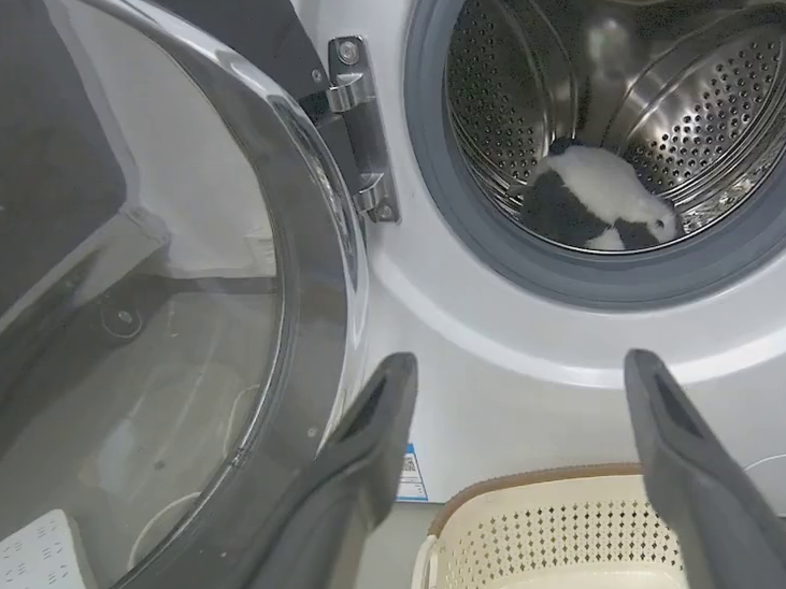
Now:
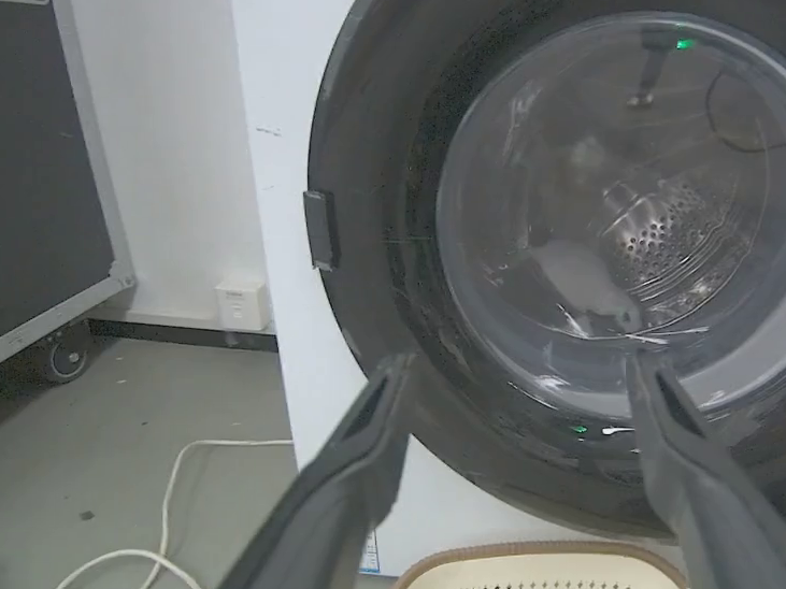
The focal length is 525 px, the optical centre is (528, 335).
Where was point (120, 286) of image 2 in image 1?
[157, 244]
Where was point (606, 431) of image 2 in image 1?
hidden
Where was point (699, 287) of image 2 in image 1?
[742, 182]
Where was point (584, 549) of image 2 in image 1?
[625, 470]
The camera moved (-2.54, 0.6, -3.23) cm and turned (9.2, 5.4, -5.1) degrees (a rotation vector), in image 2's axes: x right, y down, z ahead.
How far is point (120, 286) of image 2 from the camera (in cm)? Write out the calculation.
In image 1: (157, 244)
Lens distortion: too large to triangulate
Depth by eye ~ 105.7 cm
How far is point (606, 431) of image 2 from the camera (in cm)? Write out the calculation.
In image 1: hidden, so can't triangulate
Depth by eye ~ 47.8 cm
